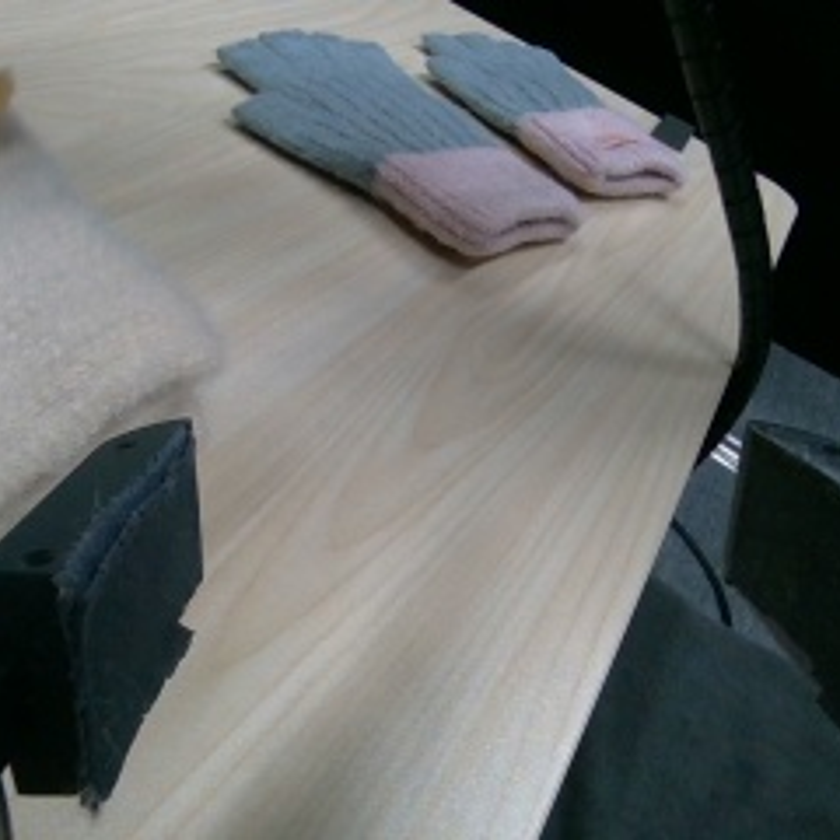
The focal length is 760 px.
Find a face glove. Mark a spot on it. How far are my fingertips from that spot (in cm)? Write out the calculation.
Where the fingertips would meet: pixel (464, 470), depth ≈ 11.4 cm
Face glove: pixel (341, 110), depth ≈ 30.6 cm
Forward = object depth - fingertip depth = 30.6 - 11.4 = 19.2 cm
Right of the fingertips ≈ -3.3 cm
Down from the fingertips ≈ -13.3 cm
Total distance = √(forward² + right² + down²) = √(19.2² + (-3.3)² + (-13.3)²) = 23.6 cm
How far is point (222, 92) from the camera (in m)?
0.307
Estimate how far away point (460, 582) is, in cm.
18.0
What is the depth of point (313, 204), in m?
0.272
